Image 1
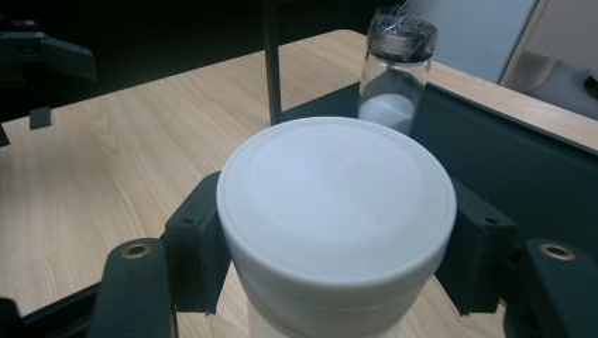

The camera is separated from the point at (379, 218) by 3 inches.
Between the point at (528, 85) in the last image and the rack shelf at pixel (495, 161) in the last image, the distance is 73 inches.
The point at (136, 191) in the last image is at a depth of 13 inches.
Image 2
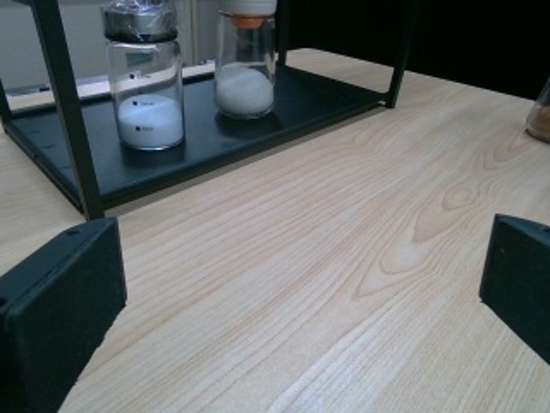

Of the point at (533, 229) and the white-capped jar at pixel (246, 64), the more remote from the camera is the white-capped jar at pixel (246, 64).
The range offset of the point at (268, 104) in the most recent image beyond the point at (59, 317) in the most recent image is 15 inches.
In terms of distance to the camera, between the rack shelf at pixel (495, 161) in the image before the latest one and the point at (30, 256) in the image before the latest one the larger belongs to the rack shelf at pixel (495, 161) in the image before the latest one.
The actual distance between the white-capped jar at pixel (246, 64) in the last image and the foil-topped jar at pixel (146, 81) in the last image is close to 5 inches.
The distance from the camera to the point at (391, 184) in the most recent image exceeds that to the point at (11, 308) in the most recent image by 13 inches.
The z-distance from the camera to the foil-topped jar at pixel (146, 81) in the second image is 13 inches.
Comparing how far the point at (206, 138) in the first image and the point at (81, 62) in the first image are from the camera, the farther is the point at (206, 138) in the first image.
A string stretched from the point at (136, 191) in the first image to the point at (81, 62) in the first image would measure 5 inches.
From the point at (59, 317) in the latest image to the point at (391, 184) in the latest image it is 14 inches.
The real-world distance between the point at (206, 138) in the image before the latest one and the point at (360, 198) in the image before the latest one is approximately 14 inches.
